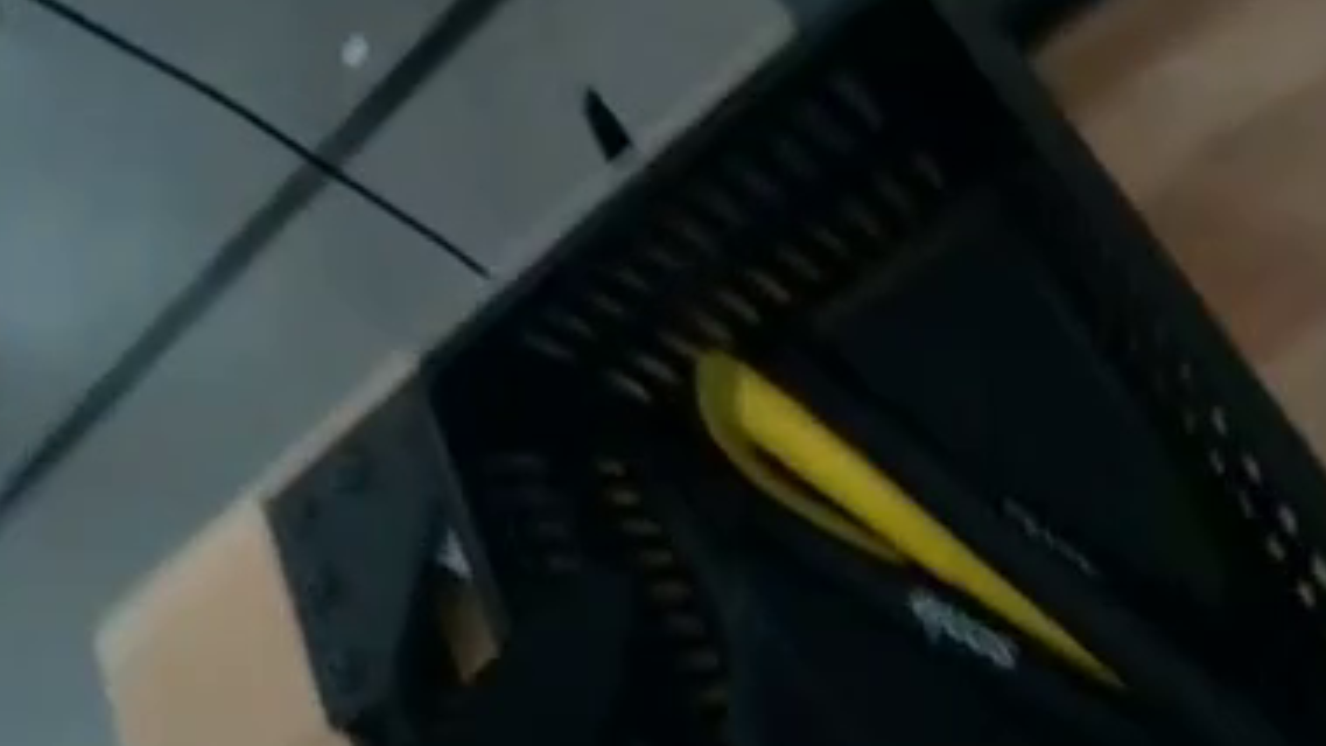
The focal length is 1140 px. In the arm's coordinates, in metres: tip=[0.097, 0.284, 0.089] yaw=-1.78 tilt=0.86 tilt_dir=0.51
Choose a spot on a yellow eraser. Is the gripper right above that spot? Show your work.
Yellow eraser: at (883, 520)
Where the gripper would land: (1002, 665)
Gap right in the image ≈ -0.016 m
Gap up in the image ≈ 0.024 m
Image right, in the arm's axes = (cos(yaw), sin(yaw)) = (cos(-1.78), sin(-1.78)) = (-0.208, -0.978)
Image up, in the arm's axes = (-sin(yaw), cos(yaw)) = (0.978, -0.208)
Move = gap right · image right + gap up · image up = -0.016 · (-0.208, -0.978) + 0.024 · (0.978, -0.208) = (0.027, 0.011) m
New position = tip + move = (0.097, 0.284) + (0.027, 0.011) = (0.124, 0.295) m
Length of the move = √(0.027² + 0.011²) = 0.029 m
Lined up (within 0.02 m)? 0.029 ≥ 0.02, so no
